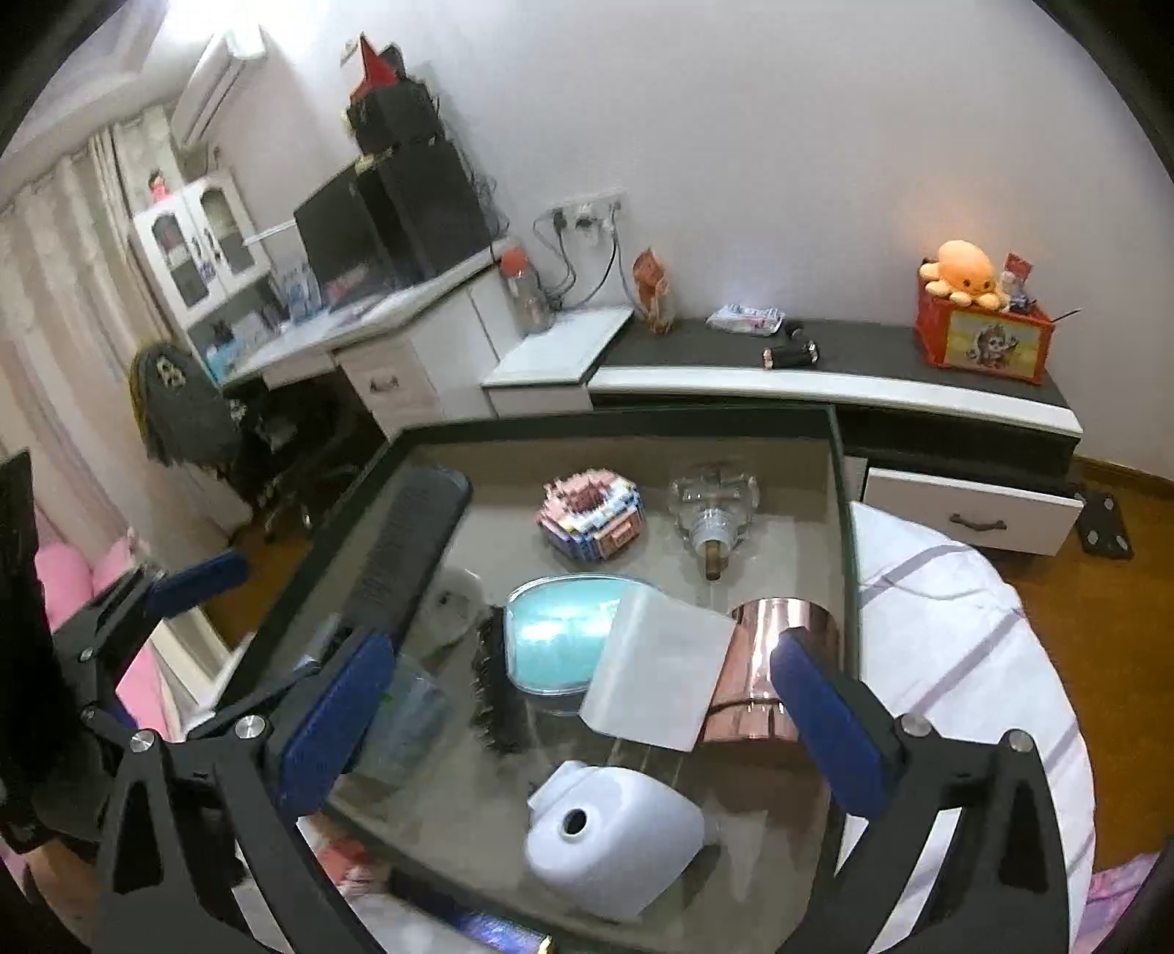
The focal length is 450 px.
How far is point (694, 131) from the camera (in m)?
0.79
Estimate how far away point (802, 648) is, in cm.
9.3
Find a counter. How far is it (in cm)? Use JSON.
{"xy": [844, 352], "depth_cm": 85.9}
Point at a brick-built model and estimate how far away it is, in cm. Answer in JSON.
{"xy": [591, 514], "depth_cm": 23.7}
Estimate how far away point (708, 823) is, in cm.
13.4
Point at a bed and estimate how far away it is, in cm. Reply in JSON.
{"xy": [954, 588], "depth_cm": 16.1}
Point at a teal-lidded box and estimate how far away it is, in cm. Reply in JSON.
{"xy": [558, 639], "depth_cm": 17.5}
